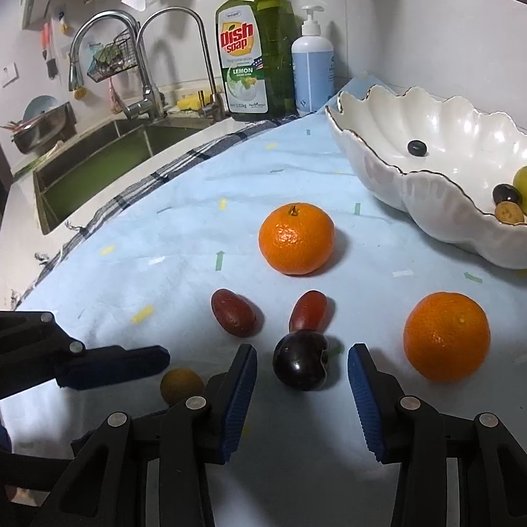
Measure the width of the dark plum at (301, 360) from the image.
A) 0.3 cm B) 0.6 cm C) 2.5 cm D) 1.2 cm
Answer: C
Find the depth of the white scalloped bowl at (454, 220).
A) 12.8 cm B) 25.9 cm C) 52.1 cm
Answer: A
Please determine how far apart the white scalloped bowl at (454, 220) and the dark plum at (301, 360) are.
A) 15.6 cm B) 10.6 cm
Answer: B
